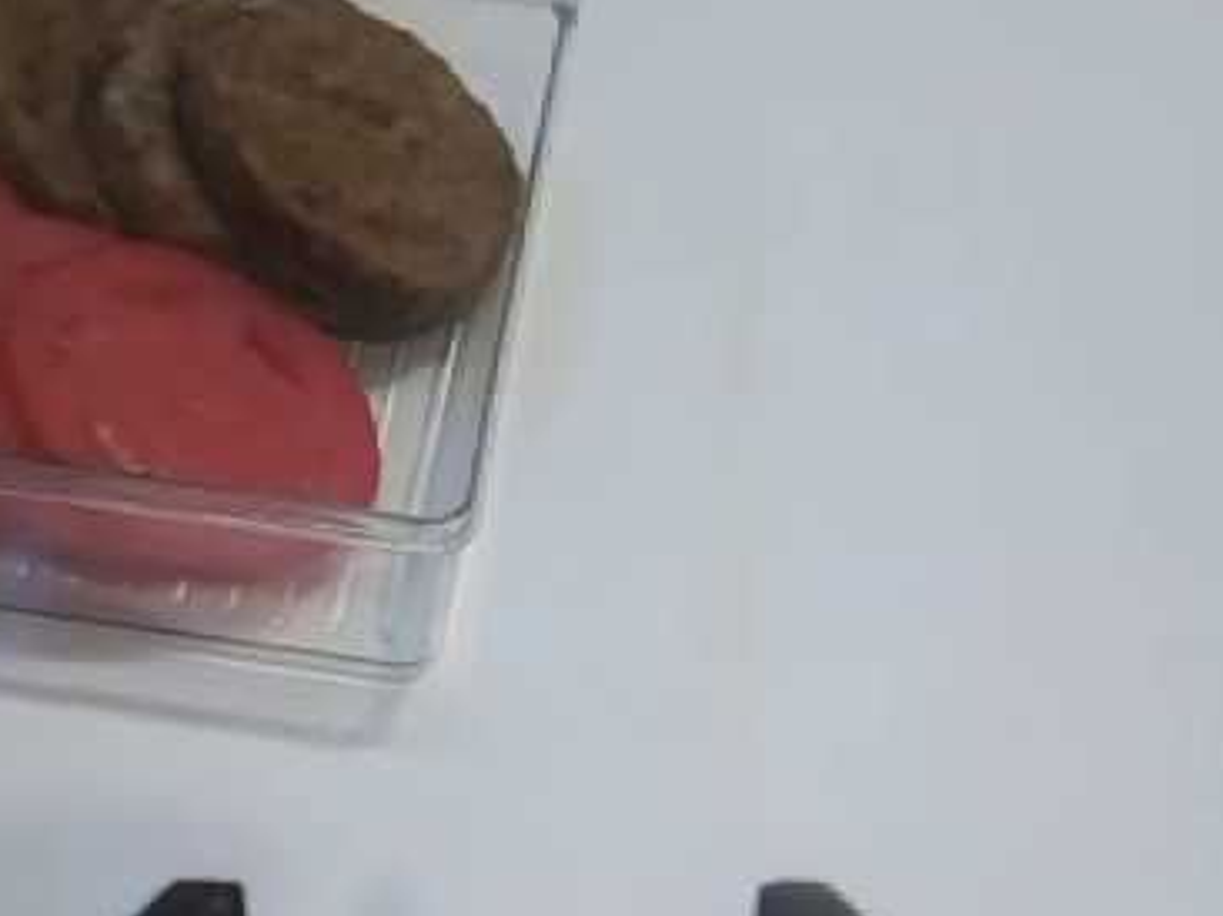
### Find the true width of the dark brown patty at (x=359, y=172). [cm] Round it.
8 cm

### Work out how far the red round slice at (x=152, y=362) is from the camera's viewpoint. [cm] Round it.
34 cm

### distance the dark brown patty at (x=359, y=172) and the red round slice at (x=152, y=362)
[cm] Round it.
8 cm

